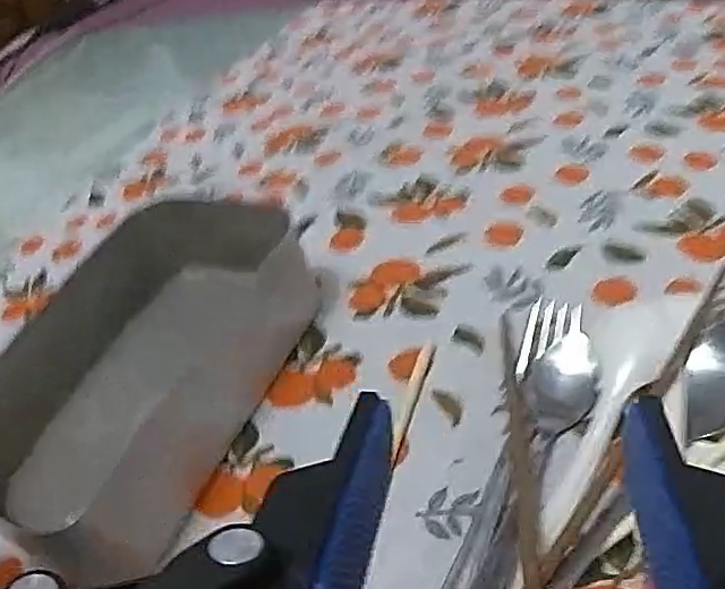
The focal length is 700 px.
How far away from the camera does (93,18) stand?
5.415 ft

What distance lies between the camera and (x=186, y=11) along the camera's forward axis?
4.698ft

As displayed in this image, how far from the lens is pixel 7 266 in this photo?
51.1cm

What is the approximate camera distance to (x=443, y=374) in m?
0.320

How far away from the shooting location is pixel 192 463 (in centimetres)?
29.3

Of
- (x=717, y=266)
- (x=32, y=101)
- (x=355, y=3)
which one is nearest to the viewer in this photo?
(x=717, y=266)

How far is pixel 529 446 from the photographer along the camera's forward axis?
0.275 metres

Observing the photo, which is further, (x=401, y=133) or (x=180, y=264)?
(x=401, y=133)

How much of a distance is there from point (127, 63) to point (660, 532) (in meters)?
0.900

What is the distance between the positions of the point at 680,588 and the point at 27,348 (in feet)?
1.133

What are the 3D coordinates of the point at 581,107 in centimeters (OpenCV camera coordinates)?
(15.6, -13.6, 47.4)

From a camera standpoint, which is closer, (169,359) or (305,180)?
(169,359)

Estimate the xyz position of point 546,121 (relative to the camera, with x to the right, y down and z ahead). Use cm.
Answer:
(12.8, -12.2, 46.9)

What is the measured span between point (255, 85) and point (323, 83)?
0.077m

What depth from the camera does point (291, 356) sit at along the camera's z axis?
1.165ft

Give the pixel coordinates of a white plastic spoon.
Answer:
(625, 385)

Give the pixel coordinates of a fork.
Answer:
(540, 340)

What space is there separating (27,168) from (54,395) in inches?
16.06

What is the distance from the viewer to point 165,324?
40.0 cm
